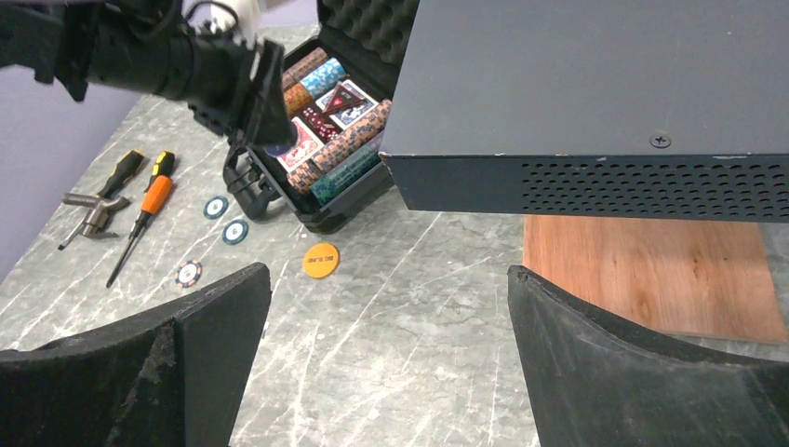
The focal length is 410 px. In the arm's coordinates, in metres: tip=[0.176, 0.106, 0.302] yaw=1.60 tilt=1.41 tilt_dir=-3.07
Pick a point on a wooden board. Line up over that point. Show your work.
Wooden board: at (675, 274)
Going straight down, the gripper lands at: (478, 389)
Error right in the image ~ 0.201 m
Error up in the image ~ 0.095 m
Image right, in the arm's axes = (cos(yaw), sin(yaw)) = (cos(1.60), sin(1.60)) = (-0.029, 1.000)
Image up, in the arm's axes = (-sin(yaw), cos(yaw)) = (-1.000, -0.029)
Move = error right * image right + error up * image up = 0.201 * (-0.029, 1.000) + 0.095 * (-1.000, -0.029) = (-0.101, 0.198) m
Target = tip + move = (0.176, 0.106) + (-0.101, 0.198) = (0.075, 0.304) m
Length of the move = sqrt((-0.101)**2 + 0.198**2) = 0.222 m
Already lined up (within 0.02 m)? 0.222 >= 0.02, so no
